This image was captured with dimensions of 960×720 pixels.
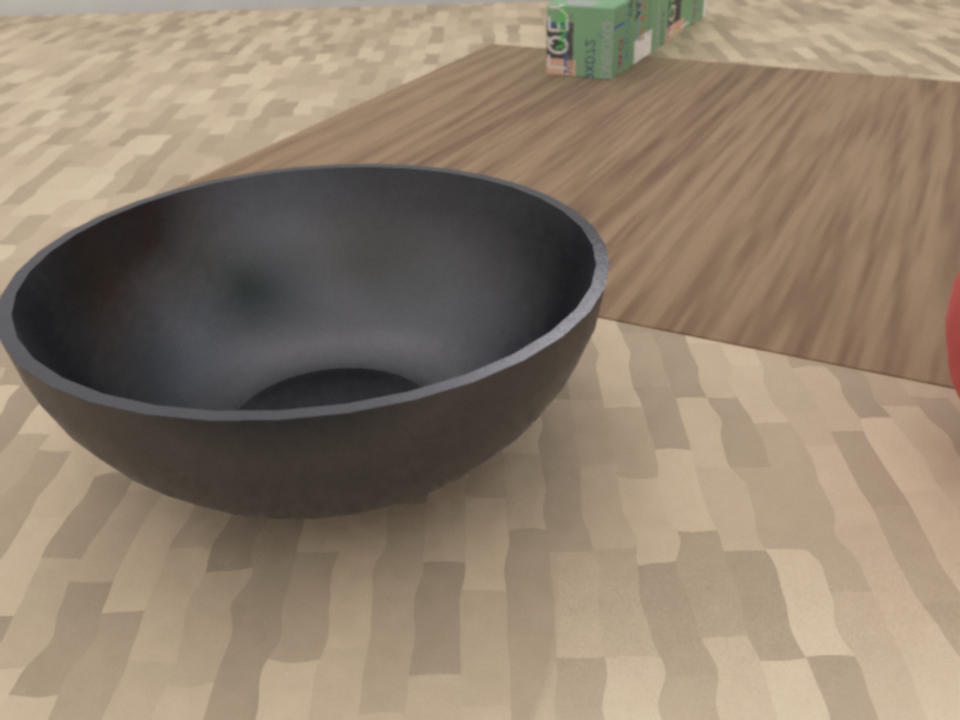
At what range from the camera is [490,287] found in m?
0.26

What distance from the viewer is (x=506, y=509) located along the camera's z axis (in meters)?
0.22

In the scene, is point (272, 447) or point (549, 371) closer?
point (272, 447)

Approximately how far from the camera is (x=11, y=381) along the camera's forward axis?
0.27 m

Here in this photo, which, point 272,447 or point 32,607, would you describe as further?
point 32,607

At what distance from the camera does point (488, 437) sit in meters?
0.19

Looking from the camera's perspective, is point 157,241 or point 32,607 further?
point 157,241

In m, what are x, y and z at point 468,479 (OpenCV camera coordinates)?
(-0.003, 0.028, 0.226)

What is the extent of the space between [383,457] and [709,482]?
88mm

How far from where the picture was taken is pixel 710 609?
18.8cm

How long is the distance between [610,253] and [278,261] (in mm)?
121

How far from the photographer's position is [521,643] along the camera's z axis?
0.594 ft

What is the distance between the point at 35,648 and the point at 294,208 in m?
0.14

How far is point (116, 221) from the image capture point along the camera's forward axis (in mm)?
248

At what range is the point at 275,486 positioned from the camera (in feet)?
0.57

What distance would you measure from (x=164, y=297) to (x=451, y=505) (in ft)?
0.33

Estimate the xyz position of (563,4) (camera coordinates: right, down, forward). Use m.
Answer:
(0.047, -0.202, 0.541)
